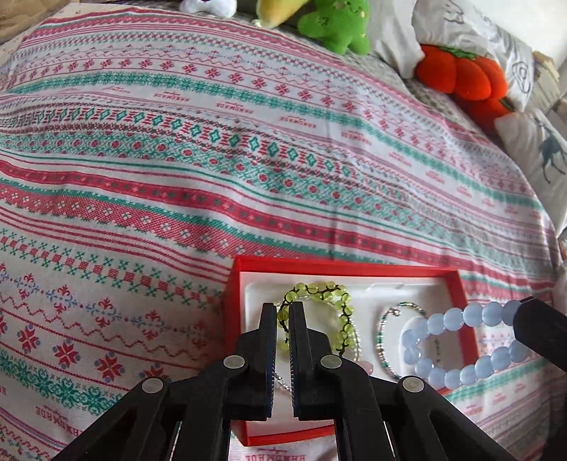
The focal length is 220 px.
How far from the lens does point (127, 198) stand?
16.2cm

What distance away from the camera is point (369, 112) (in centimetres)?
30.1

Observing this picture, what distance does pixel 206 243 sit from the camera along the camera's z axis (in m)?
0.173

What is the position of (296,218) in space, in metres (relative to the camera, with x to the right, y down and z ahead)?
(0.011, -0.016, 0.211)

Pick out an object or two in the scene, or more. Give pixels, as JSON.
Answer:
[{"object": "red box", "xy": [461, 301]}, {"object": "thin chain bracelet", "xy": [385, 340]}, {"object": "blue bead bracelet", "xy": [457, 346]}, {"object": "green beaded bracelet", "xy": [340, 301]}]

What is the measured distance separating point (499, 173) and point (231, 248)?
19.42 inches

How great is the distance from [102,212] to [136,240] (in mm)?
37

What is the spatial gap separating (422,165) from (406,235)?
0.146 meters

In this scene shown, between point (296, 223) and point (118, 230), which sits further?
point (296, 223)

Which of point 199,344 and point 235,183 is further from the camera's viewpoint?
point 235,183

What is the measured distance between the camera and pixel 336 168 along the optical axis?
236 millimetres

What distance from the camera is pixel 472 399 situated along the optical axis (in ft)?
0.592

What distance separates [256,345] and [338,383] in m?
0.035

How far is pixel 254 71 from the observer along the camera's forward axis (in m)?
0.270

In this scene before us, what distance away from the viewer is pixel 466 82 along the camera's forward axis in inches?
19.13

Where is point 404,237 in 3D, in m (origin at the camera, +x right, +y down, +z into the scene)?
(0.120, -0.001, 0.240)

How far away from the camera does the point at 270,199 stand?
0.688 ft

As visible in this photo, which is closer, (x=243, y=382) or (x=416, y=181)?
(x=243, y=382)
